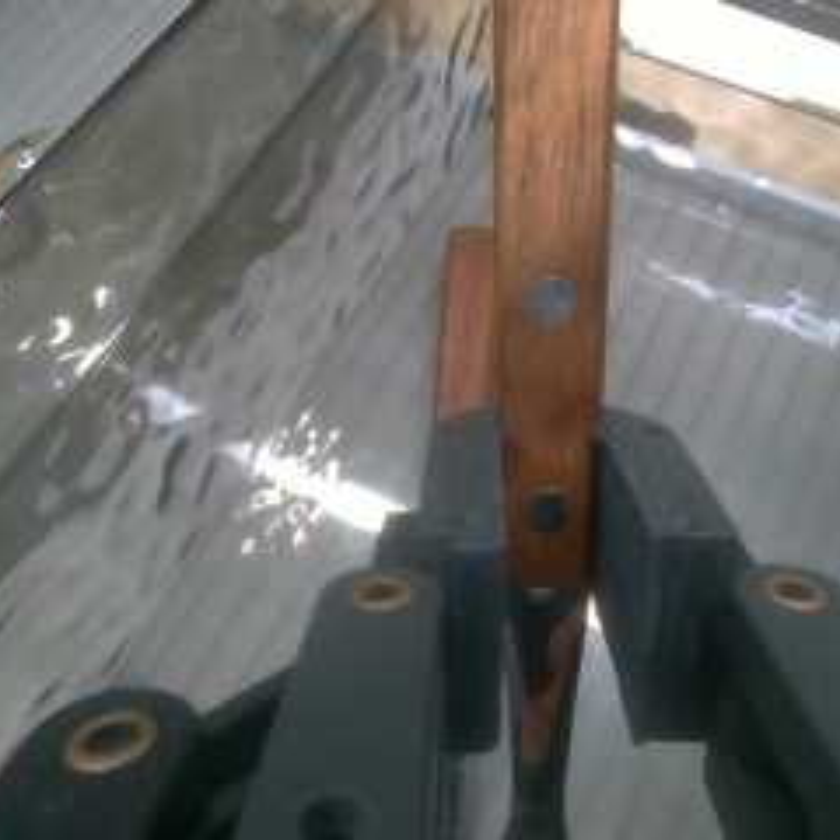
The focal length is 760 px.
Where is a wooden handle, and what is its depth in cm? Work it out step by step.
Pixel: (565, 246)
Opposite edges: (499, 290), (608, 293)
Apparent size = √((608 - 499)² + (293 - 290)²) = 109 px
Physical size ≈ 1.1 cm
Depth = focal length · physical size / apparent size = 760 · 1.1 / 109 = 7.7 cm
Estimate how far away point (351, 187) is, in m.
0.231
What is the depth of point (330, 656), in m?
0.060
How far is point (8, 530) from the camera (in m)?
0.179
